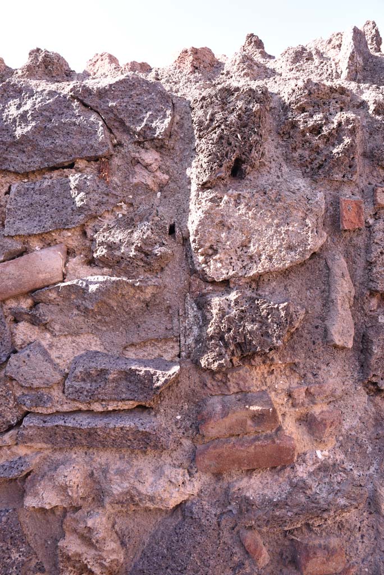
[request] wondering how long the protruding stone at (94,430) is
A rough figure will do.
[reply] Around 0.3 m
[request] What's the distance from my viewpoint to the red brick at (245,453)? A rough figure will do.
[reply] Around 1.2 m
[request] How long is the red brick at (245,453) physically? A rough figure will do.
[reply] Around 0.2 m
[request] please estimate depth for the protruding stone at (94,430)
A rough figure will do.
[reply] Around 1.3 m
